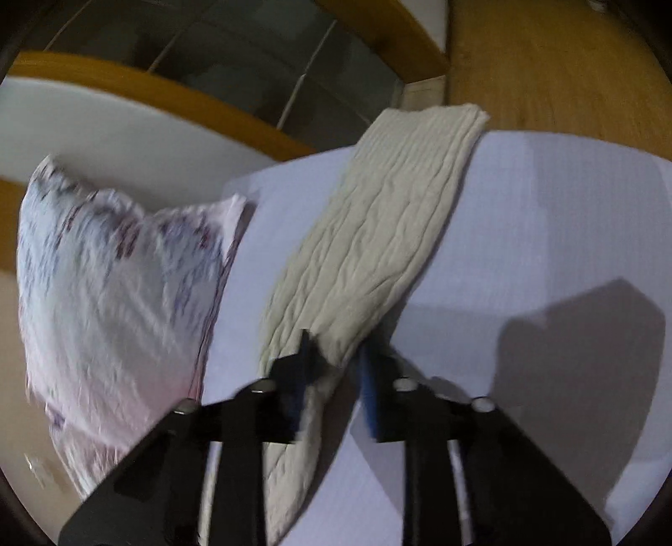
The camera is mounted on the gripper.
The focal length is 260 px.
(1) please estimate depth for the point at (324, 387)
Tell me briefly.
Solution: It's about 4.9 in away.
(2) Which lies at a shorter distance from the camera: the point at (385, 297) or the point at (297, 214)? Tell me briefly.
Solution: The point at (385, 297) is closest.
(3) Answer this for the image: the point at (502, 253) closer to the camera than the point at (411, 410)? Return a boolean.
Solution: false
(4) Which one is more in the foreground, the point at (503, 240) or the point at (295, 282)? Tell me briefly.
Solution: The point at (503, 240) is closer.
